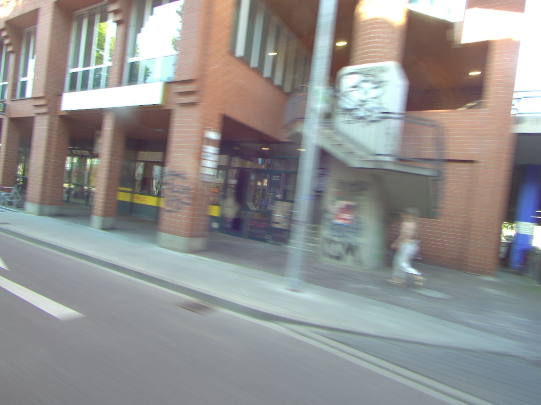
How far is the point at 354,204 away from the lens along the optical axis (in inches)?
348

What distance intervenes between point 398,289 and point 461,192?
19.2 ft

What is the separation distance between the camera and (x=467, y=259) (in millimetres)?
10804

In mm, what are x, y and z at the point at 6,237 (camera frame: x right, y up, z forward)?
(-6646, -851, 8332)

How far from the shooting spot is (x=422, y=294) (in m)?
6.82

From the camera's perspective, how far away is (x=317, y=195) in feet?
38.1

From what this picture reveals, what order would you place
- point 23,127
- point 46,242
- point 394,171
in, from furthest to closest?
point 23,127
point 46,242
point 394,171

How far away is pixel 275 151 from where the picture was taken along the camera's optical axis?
13.8 metres

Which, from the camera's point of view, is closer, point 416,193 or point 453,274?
point 416,193

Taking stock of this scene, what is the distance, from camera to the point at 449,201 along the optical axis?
37.0 ft

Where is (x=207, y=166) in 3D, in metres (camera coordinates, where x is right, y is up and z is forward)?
(-1.60, 0.88, 8.49)

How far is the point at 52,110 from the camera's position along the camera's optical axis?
12.3 m

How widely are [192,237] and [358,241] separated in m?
4.30

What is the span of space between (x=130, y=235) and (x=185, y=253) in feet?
9.99

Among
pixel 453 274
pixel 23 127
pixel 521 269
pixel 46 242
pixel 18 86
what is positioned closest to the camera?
pixel 46 242

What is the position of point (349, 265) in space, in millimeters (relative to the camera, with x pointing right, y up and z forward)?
(2073, -1591, 8778)

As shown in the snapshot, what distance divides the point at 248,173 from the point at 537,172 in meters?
11.4

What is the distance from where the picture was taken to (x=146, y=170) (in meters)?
16.4

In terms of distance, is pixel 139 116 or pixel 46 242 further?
pixel 139 116

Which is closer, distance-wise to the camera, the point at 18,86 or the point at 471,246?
the point at 471,246

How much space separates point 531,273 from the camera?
38.1 ft

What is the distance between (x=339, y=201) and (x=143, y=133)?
893 centimetres

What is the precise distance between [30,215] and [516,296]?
51.3 feet
